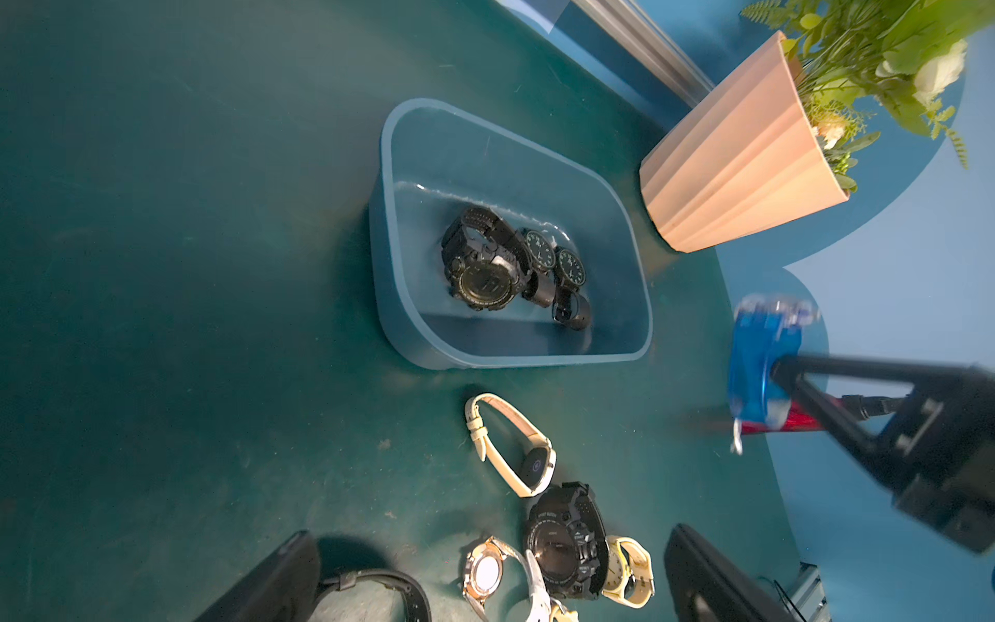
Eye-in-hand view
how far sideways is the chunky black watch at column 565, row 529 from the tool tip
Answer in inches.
Should be 1.9 inches right.
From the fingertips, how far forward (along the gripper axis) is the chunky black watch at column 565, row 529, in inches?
About 3.5 inches along the axis.
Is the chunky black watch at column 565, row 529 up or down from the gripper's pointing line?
The gripper should go down.
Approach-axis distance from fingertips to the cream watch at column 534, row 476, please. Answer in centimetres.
The cream watch at column 534, row 476: 11.5 centimetres.
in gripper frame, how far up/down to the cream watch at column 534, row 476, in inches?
Go 4.5 inches down.
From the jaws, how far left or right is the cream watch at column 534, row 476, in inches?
1.2 inches right or so.
